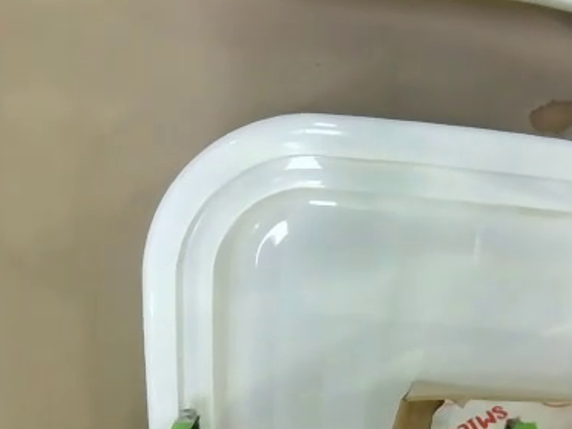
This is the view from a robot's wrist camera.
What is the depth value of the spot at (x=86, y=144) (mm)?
167 mm.
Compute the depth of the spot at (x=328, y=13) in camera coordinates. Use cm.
15.6 cm.
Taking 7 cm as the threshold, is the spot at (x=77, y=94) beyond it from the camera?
Yep.
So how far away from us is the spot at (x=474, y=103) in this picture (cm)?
15.6 cm.
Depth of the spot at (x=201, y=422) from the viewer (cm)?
15.3 cm.
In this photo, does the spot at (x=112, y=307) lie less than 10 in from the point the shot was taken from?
Yep.
